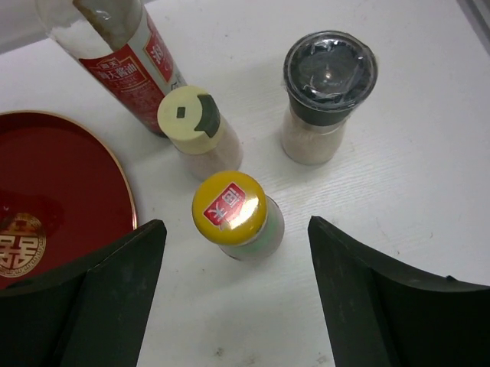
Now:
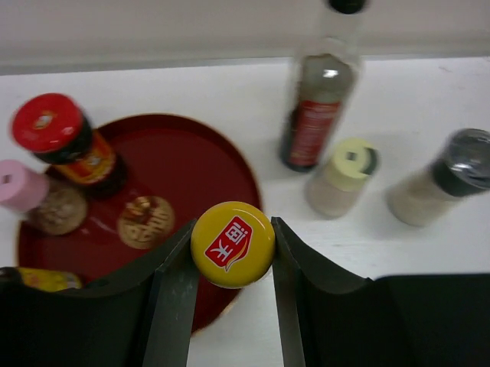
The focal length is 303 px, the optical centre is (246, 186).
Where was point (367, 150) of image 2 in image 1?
[200, 98]
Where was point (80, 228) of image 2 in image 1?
out of view
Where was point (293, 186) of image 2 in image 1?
[169, 157]
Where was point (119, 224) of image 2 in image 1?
out of view
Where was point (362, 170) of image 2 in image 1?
[197, 127]
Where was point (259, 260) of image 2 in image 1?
moved
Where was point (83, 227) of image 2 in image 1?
out of view
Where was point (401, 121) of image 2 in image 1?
[286, 41]
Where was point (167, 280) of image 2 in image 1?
on the gripper
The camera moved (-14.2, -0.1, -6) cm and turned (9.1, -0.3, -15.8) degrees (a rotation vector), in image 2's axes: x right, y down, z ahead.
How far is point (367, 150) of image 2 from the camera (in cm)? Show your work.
In image 1: (200, 98)
Lens distortion: small
Without the rotation = (200, 98) rotated by (-9.1, 0.3, 15.8) degrees = (222, 139)
Parallax in x = 222 - 367 = -145 px
Pixels from centre = 222 - 246 = -24 px
Depth = (focal length * move right - pixels from centre * move ahead) / parallax = (303 * (-14.2) - (-24) * (-6)) / (-145) = (-4302.6 - 144) / (-145) = -4446.6 / (-145) = 30.7 cm
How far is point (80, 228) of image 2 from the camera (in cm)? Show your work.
In image 1: out of view, so can't triangulate
Depth by eye ~ 38.3 cm
